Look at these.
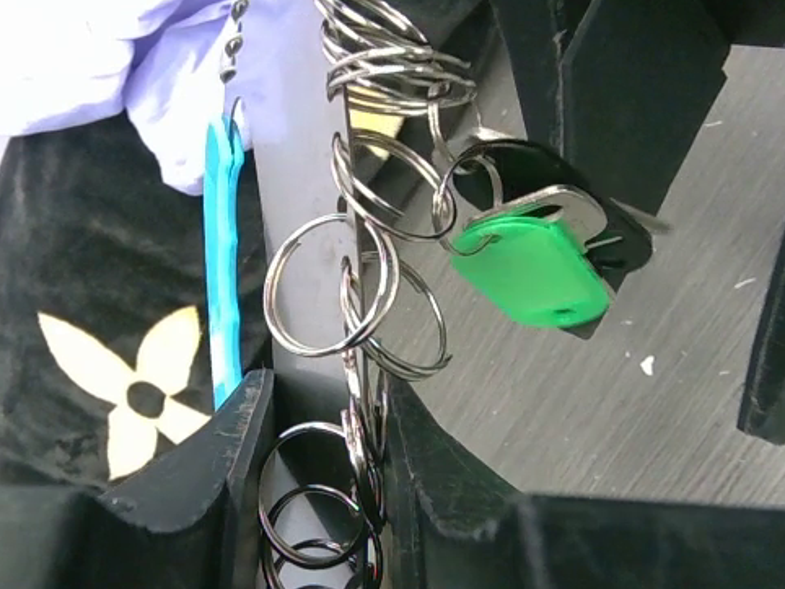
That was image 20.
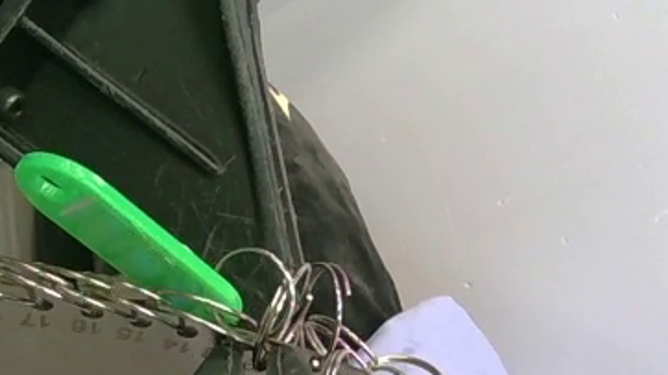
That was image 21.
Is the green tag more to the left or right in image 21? left
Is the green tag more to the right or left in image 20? right
